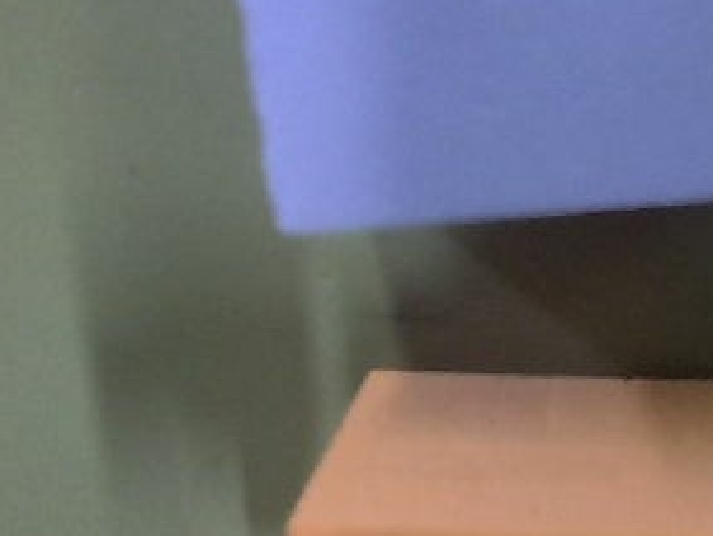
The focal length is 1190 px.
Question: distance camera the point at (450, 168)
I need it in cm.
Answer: approx. 11.5 cm

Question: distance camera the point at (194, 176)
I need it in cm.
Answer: approx. 18.4 cm

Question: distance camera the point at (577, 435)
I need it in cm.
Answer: approx. 15.2 cm

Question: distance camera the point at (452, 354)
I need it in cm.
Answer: approx. 18.4 cm

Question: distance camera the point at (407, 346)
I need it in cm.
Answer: approx. 18.4 cm

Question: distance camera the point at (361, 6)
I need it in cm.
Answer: approx. 11.4 cm

